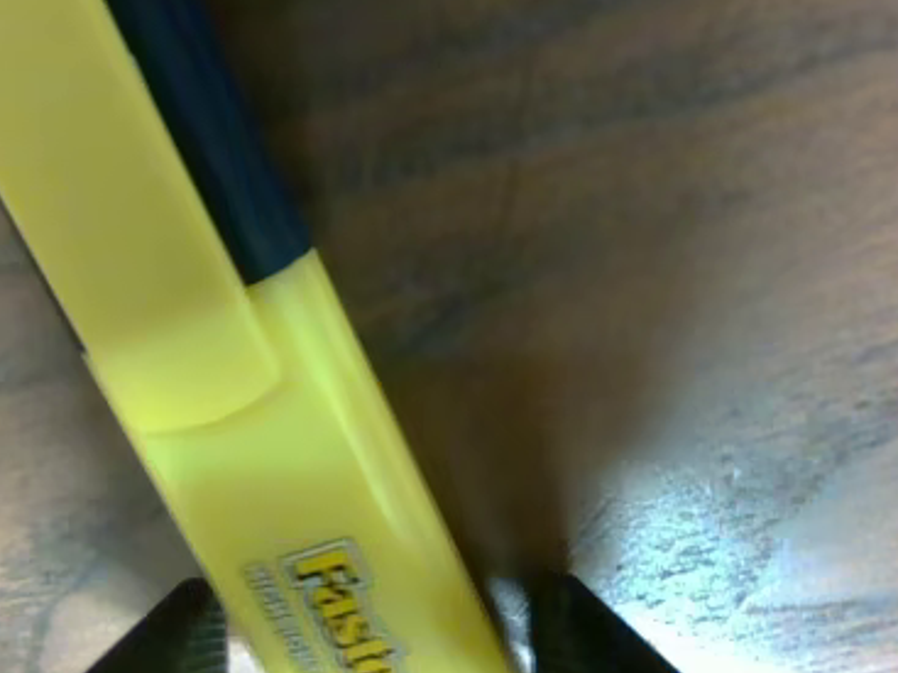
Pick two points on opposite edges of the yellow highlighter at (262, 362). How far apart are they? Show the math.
True span ~ 2.4 cm
Endpoints: (128, 435), (346, 318)
Apparent span = sqrt((346 - 128)**2 + (435 - 318)**2) = 247 px
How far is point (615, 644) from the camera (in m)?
0.078
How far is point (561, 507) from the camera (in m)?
0.091
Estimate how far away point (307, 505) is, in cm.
7.8
